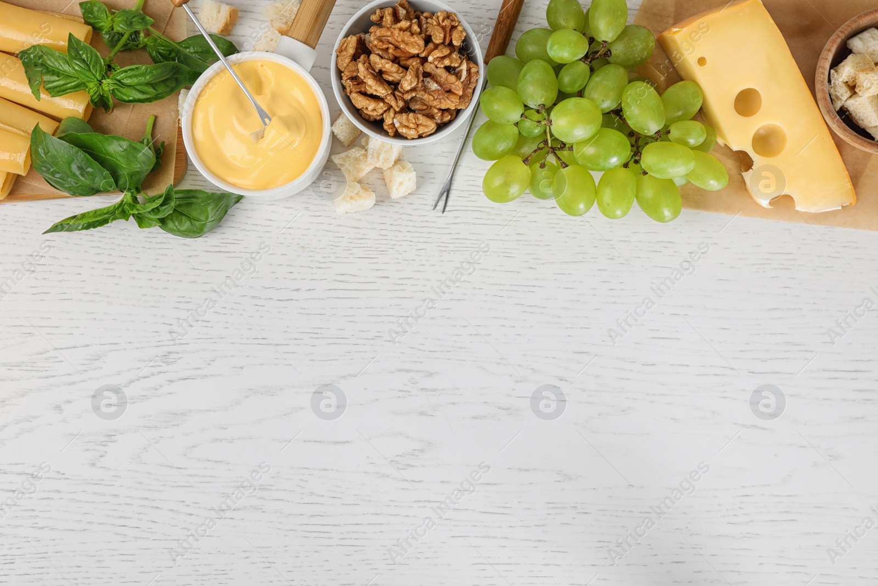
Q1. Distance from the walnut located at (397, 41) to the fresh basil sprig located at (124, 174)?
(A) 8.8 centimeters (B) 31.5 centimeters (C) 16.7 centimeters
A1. (C)

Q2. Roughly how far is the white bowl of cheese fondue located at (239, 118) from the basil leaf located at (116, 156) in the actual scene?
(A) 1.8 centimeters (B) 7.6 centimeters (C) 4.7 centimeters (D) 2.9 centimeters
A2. (B)

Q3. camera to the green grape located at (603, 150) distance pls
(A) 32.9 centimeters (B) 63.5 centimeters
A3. (A)

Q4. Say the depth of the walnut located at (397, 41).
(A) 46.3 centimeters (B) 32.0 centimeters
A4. (B)

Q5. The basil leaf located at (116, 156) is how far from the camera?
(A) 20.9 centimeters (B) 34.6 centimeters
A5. (B)

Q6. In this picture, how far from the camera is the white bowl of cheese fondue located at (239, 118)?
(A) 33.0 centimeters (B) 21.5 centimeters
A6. (A)

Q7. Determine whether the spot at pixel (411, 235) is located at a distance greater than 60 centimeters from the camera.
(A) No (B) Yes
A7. (A)

